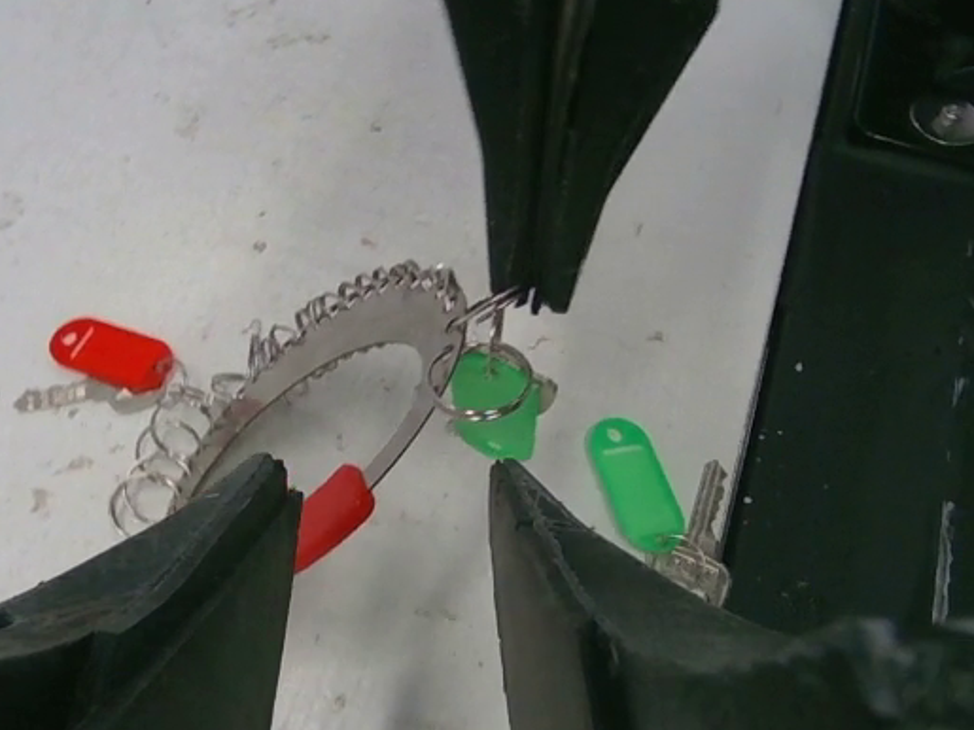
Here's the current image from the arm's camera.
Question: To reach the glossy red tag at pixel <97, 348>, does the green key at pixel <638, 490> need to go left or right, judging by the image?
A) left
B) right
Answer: A) left

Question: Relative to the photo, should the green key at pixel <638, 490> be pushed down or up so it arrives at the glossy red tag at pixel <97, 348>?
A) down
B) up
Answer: B) up

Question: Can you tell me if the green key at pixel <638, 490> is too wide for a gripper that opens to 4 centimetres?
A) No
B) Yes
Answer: A) No

